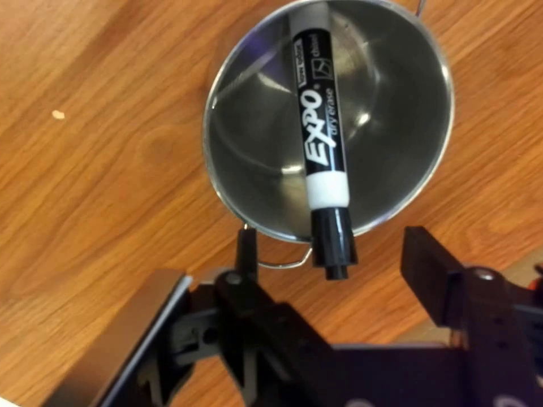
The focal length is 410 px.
<question>Distance, the marker @ 319,113 to pixel 27,134? Report lengths in m. Round it.</question>
<answer>About 0.15 m.</answer>
<question>Please tell me whether pixel 463,372 or pixel 480,143 is farther from the camera.</question>
<answer>Pixel 480,143.</answer>
<question>Estimate depth: the marker @ 319,113. Report lengths in m. Round it.</question>
<answer>About 0.18 m.</answer>
<question>Give me the range from the camera to pixel 280,336. Report lengths in m. Round it.</question>
<answer>About 0.09 m.</answer>
<question>For my depth test, please say which of pixel 27,134 and pixel 449,172 is the farther object.</question>
<answer>Pixel 449,172.</answer>
<question>does pixel 363,333 exceed 0.65 m in distance from the camera
Answer yes or no.</question>
<answer>No.</answer>
<question>Could you tell me how far apart pixel 280,336 and pixel 449,172 really are? Report lengths in m. Round it.</question>
<answer>About 0.20 m.</answer>
<question>Could you estimate how far pixel 525,275 is from the camera? Report lengths in m. Round it.</question>
<answer>About 0.29 m.</answer>
